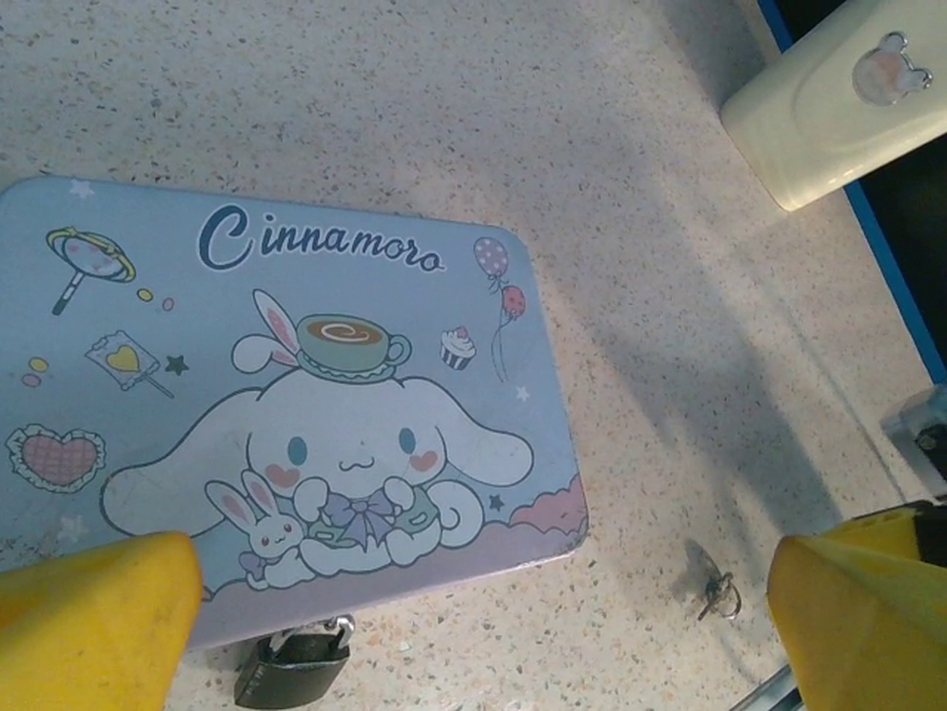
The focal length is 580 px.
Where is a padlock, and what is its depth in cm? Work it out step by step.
Pixel: (290, 670)
Edges: (235, 684), (349, 653)
Size in the image = sqrt((349 - 235)^2 + (684 - 653)^2) = 118 px
Actual size ≈ 4.0 cm
Distance from the camera = focal length * actual size / size in the image = 580 * 4.0 / 118 = 19.7 cm
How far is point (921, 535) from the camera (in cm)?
28.1
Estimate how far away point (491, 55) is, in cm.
38.6
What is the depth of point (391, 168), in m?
0.31
